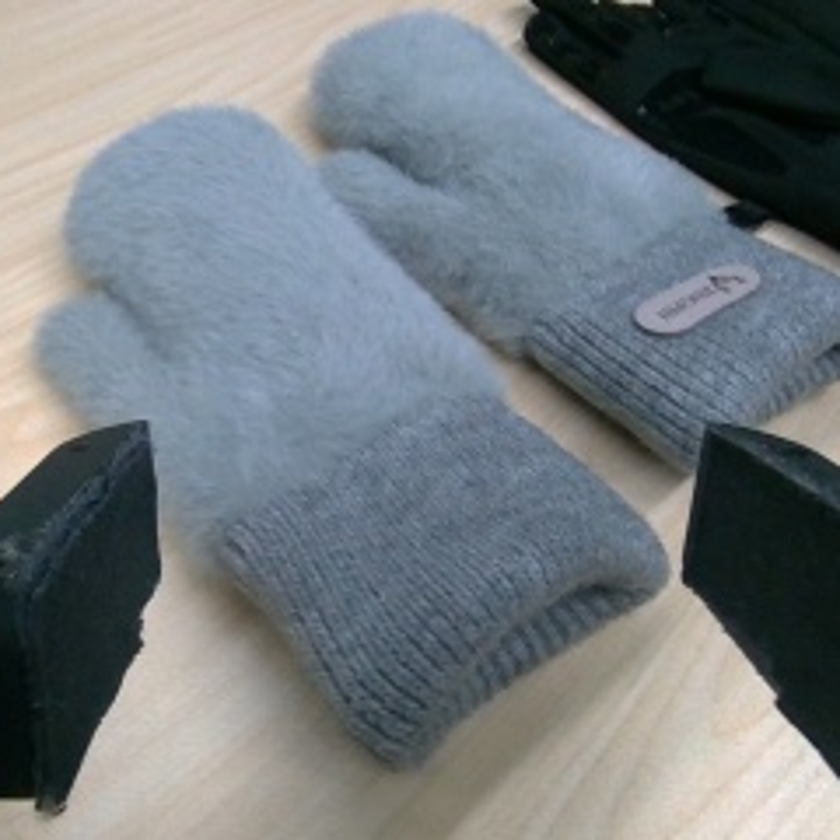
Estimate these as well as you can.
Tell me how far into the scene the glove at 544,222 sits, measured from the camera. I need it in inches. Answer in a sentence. In this image, the depth of the glove at 544,222 is roughly 9.2in.
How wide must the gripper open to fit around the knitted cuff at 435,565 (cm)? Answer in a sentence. The width of the knitted cuff at 435,565 is 7.5cm.
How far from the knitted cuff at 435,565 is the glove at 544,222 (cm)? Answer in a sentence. Measured point to point, the glove at 544,222 and the knitted cuff at 435,565 are 12.7cm apart.
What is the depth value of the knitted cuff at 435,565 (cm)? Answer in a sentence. The camera is separated from the knitted cuff at 435,565 by 15.5cm.
